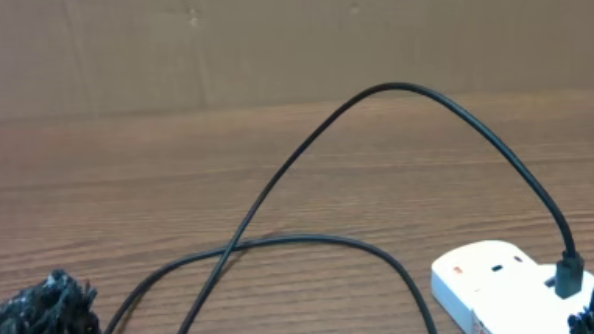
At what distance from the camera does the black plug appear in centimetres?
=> 24.8 cm
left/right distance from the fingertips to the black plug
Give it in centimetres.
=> right by 11.2 cm
